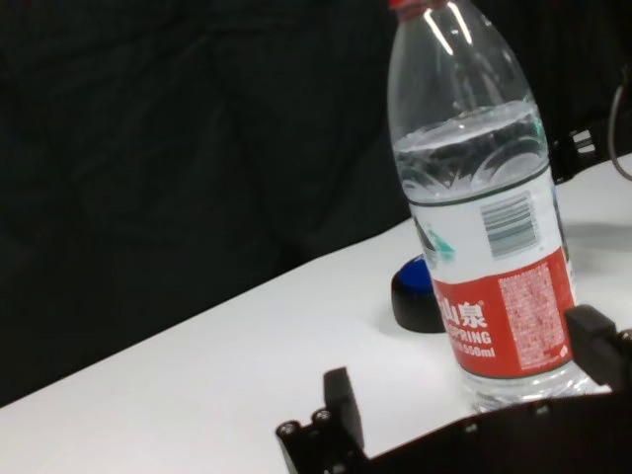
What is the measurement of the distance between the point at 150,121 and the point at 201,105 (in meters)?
0.055

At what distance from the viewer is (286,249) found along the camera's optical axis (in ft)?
2.158

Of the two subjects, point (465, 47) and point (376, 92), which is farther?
point (376, 92)

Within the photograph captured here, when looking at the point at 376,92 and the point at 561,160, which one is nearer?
the point at 561,160

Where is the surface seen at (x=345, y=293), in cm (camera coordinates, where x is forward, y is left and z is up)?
(53.2, -2.0, -4.1)

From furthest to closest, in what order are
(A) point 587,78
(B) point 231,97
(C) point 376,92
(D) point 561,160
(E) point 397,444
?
(A) point 587,78
(C) point 376,92
(B) point 231,97
(D) point 561,160
(E) point 397,444

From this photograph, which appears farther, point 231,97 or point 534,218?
point 231,97

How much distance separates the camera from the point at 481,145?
0.241m

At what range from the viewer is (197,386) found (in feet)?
1.495

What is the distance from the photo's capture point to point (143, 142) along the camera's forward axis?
0.541 m

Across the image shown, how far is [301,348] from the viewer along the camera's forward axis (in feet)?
1.508

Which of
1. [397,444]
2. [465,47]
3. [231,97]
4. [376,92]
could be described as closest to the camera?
[465,47]

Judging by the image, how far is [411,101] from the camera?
250mm

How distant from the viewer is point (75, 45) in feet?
1.623

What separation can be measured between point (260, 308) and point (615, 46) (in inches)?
23.52

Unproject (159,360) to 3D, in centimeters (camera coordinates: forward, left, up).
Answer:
(52.8, 14.5, -10.0)

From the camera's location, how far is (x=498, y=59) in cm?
24.3

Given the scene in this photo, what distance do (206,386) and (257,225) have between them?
0.220 m

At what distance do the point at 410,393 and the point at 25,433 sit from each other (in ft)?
1.059

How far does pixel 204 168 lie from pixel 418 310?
275 mm

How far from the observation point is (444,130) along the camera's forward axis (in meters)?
0.244

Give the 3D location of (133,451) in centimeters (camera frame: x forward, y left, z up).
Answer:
(39.7, 12.5, -13.5)

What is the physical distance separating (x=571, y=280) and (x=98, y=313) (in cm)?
43.6
